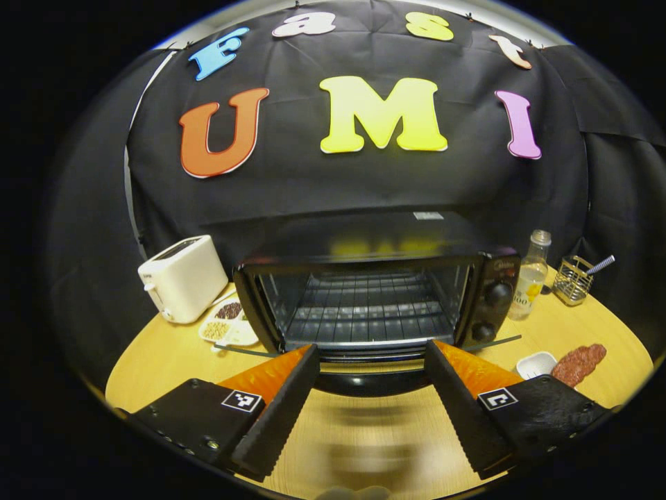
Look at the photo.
[request] closer to camera: the electric oven located at (376,292) or pixel (410,246)?
[reply] pixel (410,246)
[request] closer to camera: pixel (501,196) or the white tray located at (227,323)?
[reply] white tray located at (227,323)
[request] closer to camera: pixel (463,237) or pixel (302,285)?
[reply] pixel (463,237)
[request] closer to camera: pixel (269,178) or pixel (418,244)?
[reply] pixel (418,244)
[request] Tell me the distance between the white tray located at (227,323) and the electric oven located at (376,292). Use inches.
[reply] 12.0
